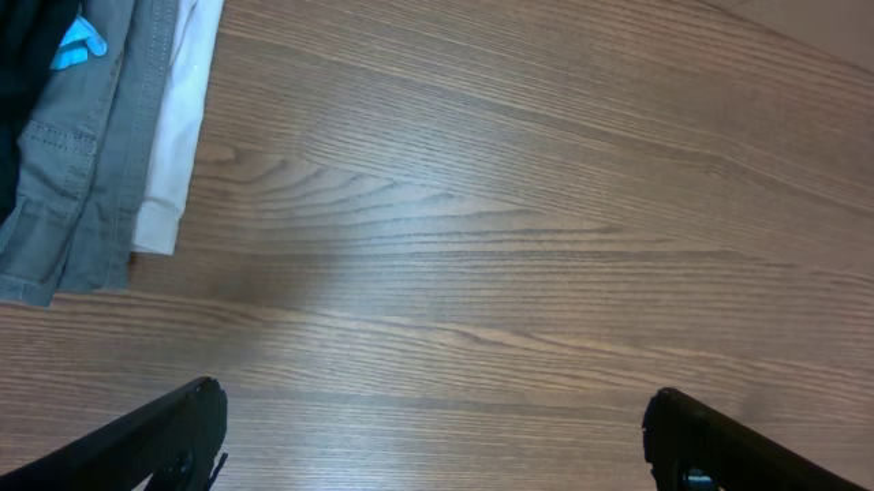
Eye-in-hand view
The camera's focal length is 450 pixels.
Input: I need to know whether the grey garment at <89, 131> is less than 20 inches from the hand's fingertips. Write 1 for yes and 0 for no.
Output: 1
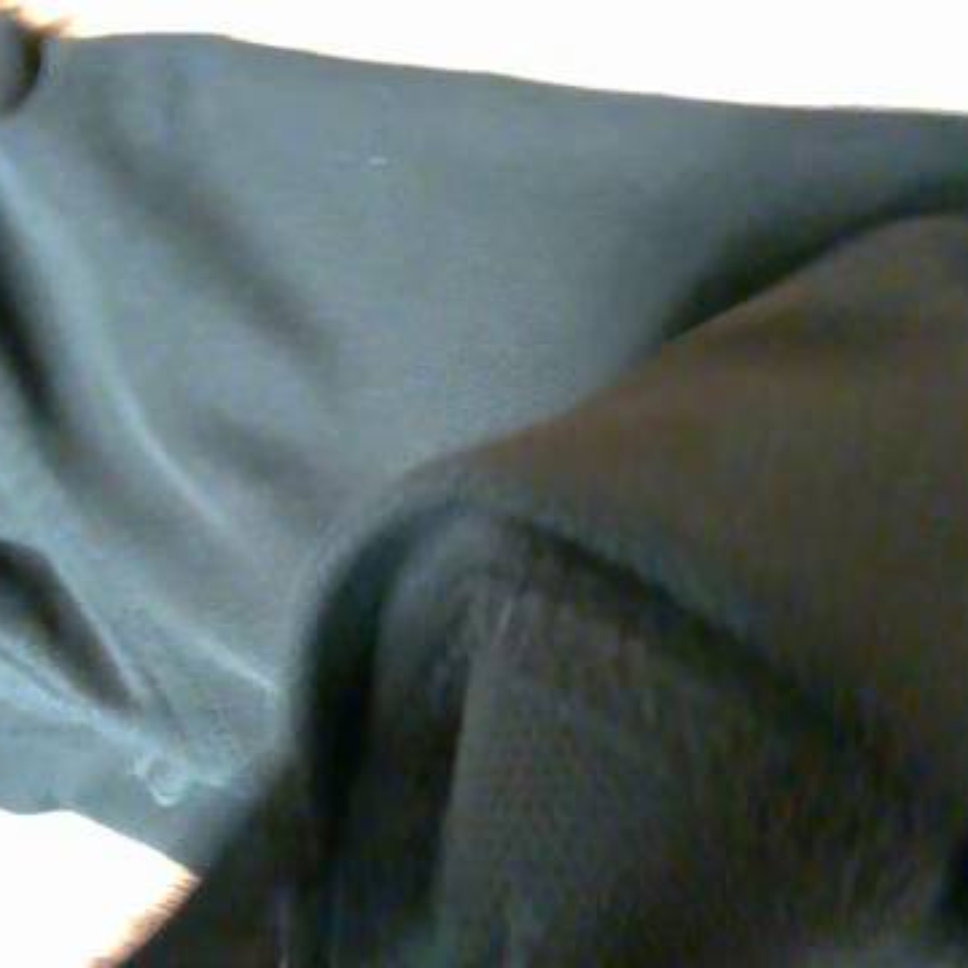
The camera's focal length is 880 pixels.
Input: I need to know whether the grey garment at <76, 310> is less than 9 inches from the hand's fingertips. Write 1 for yes and 0 for no.
Output: 1
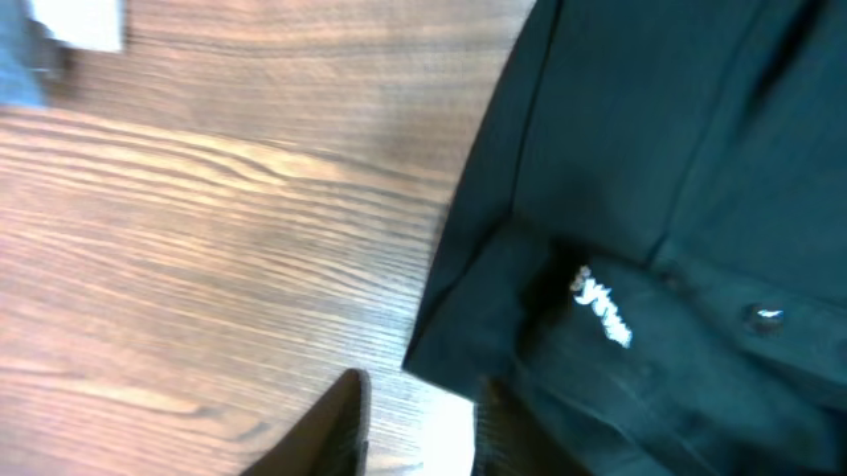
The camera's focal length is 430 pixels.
Input: I need to know whether the logo at <596, 291> is less than 8 inches from the hand's fingertips. Write 1 for yes and 0 for no.
Output: 1
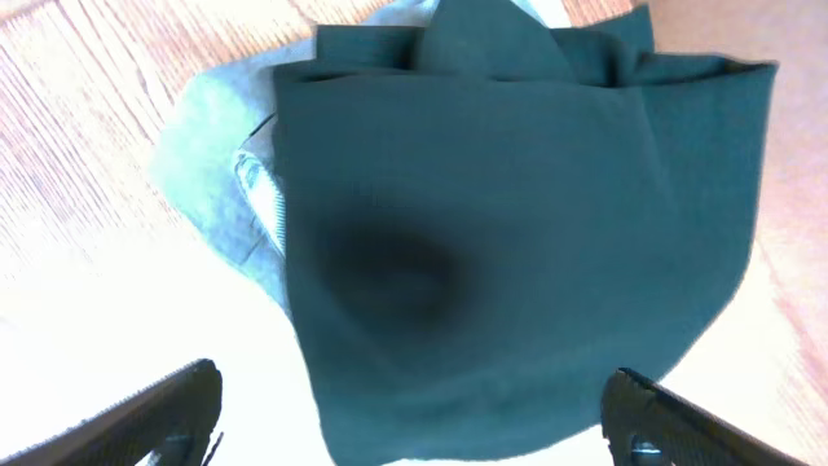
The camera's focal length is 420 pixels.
Input: I need to know whether the grey garment at <211, 170> is less than 14 inches from the hand's fingertips. Write 1 for yes and 0 for no.
Output: 1
